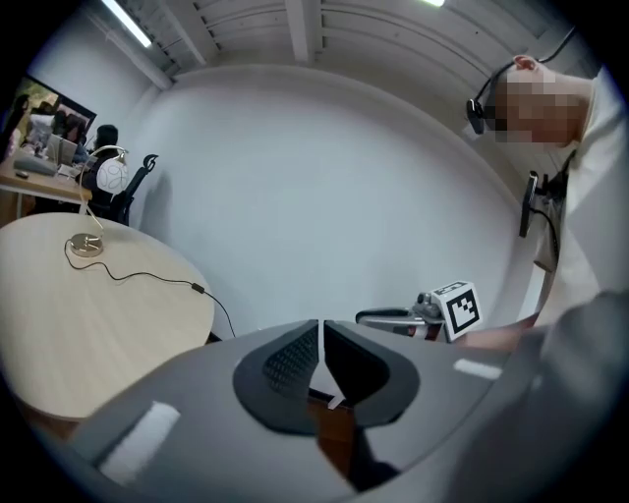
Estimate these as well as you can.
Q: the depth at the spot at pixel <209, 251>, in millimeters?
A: Maybe 1008 mm.
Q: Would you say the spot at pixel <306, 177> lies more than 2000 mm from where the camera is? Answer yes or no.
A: No.
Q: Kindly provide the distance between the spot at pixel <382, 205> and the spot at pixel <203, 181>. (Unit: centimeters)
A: About 143.0 cm apart.
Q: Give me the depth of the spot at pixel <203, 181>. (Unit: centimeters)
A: The depth is 100.5 cm.
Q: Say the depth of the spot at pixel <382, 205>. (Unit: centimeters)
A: Roughly 96.1 cm from the viewpoint.
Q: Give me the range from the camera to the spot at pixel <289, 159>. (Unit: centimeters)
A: Roughly 98.0 cm from the viewpoint.
